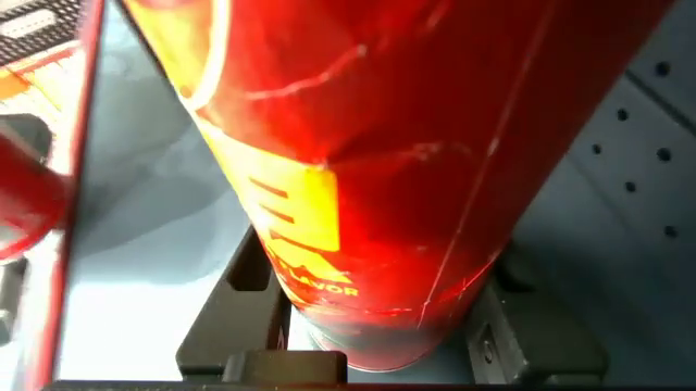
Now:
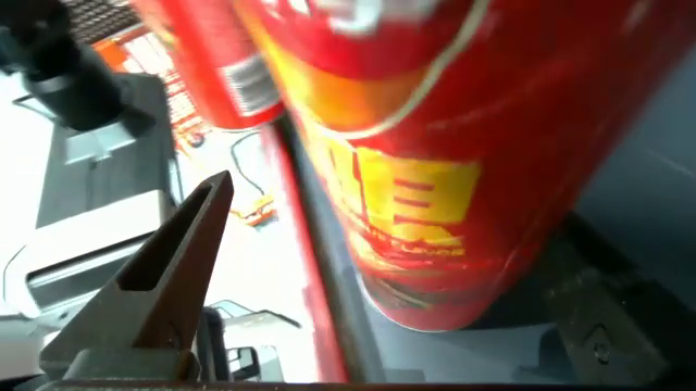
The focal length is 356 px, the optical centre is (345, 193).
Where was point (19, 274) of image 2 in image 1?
out of view
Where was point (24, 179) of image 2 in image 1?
out of view
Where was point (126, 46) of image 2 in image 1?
[28, 75]
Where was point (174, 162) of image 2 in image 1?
hidden
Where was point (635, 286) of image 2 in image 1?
on the gripper
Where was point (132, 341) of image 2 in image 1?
on the gripper
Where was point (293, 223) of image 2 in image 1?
[35, 358]
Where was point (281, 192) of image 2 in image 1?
[38, 314]
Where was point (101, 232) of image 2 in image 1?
out of view
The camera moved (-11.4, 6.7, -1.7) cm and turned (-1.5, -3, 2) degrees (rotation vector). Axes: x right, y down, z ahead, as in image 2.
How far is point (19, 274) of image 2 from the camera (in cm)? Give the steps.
Match in image 1: out of view, so can't triangulate
Depth ≈ 35.1 cm
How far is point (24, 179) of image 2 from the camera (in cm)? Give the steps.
Match in image 1: out of view, so can't triangulate
Depth ≈ 43.0 cm
